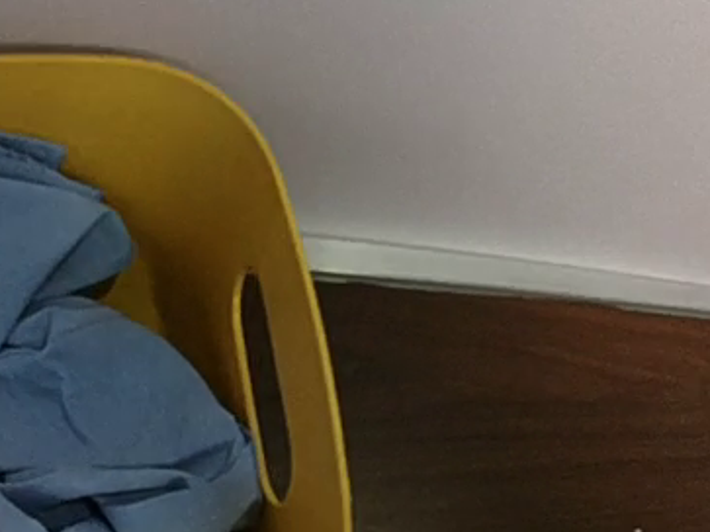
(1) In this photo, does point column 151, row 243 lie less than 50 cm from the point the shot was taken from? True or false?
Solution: true
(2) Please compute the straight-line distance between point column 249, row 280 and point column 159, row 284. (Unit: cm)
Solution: 4.2
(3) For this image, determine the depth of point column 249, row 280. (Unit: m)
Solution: 0.301
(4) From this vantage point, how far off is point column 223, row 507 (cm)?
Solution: 18.6
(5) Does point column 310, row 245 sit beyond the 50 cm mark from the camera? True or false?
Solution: false
